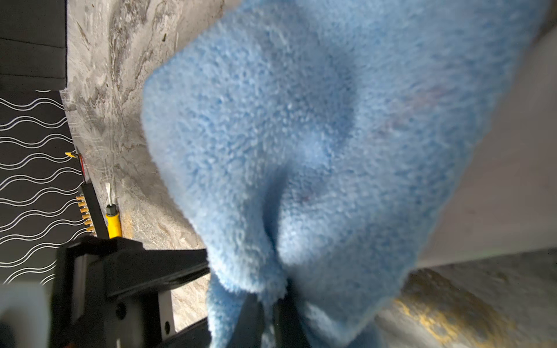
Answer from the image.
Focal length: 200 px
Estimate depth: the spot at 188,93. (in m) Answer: approximately 0.066 meters
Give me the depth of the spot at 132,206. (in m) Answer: approximately 0.309 meters
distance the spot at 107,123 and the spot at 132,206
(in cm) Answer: approximately 12.5 centimeters
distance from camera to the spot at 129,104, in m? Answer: approximately 0.237 meters
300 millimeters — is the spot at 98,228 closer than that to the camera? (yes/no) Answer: no
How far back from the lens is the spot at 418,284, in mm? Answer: approximately 84 millimeters
